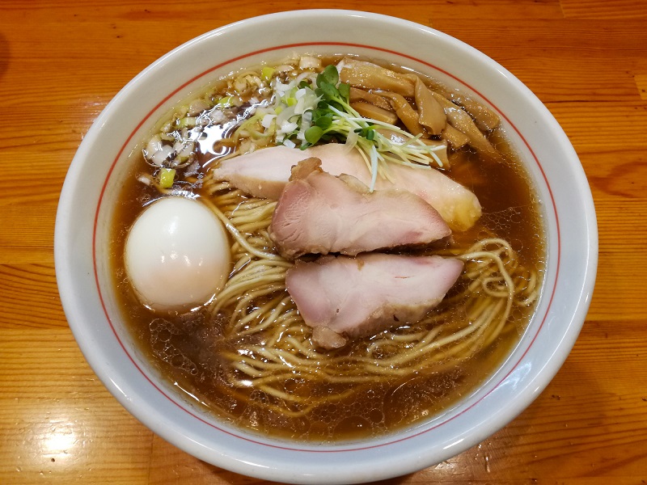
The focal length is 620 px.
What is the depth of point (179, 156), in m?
0.30
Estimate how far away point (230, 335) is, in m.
0.27
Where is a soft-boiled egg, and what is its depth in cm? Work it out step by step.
Location: (176, 255)
Opposite edges: (170, 309), (183, 197)
Span in pixels = sqrt((183 - 170)**2 + (309 - 197)**2) = 113 px
Physical span ~ 4.9 cm
Distance from the camera = focal length * physical span / span in pixels = 620 * 4.9 / 113 = 26.9 cm
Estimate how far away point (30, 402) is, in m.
0.27
